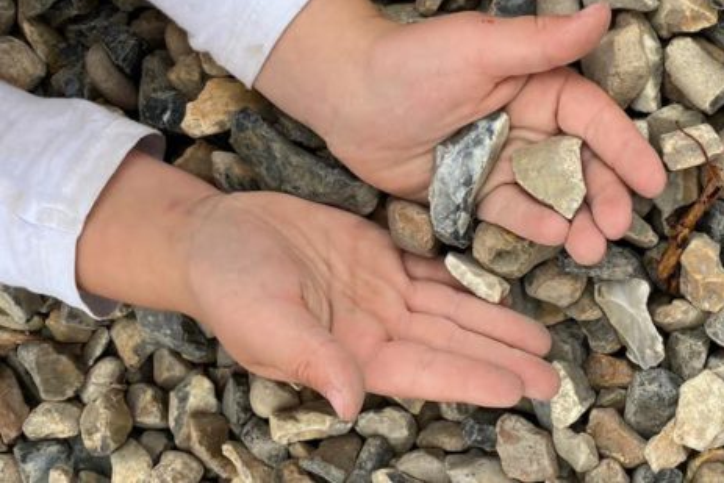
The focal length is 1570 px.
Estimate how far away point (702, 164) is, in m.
0.549
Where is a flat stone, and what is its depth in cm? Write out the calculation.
Pixel: (297, 168)
Endpoints: (232, 130), (372, 210)
Apparent size = sqrt((372 - 232)^2 + (210 - 130)^2) = 161 px
Physical size: about 5.9 cm
Depth = focal length * physical size / apparent size = 1570 * 5.9 / 161 = 57.5 cm
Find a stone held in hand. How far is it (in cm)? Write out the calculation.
Pixel: (552, 172)
Endpoints: (530, 146), (577, 210)
Apparent size = sqrt((577 - 530)^2 + (210 - 146)^2) = 79 px
Physical size: about 2.7 cm
Depth = focal length * physical size / apparent size = 1570 * 2.7 / 79 = 53.7 cm
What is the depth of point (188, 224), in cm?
55.9
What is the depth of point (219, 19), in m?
0.566
